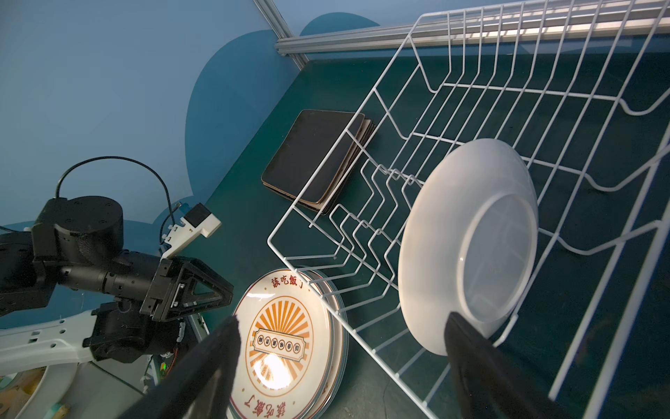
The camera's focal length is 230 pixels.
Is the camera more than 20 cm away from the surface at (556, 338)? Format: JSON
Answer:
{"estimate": true}
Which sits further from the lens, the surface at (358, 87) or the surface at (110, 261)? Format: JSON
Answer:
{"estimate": "surface at (358, 87)"}
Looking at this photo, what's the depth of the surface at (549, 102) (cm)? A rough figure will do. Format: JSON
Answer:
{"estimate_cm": 34}
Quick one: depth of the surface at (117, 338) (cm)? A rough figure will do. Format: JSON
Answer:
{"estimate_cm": 40}
